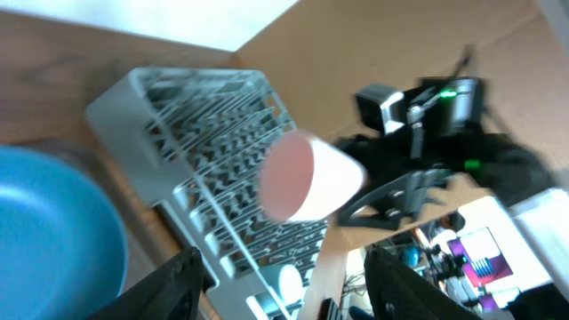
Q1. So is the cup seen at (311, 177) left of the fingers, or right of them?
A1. right

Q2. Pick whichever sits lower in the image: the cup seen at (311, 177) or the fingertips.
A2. the fingertips

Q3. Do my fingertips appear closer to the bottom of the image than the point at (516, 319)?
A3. no

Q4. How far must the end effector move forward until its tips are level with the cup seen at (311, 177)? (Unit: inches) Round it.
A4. 5

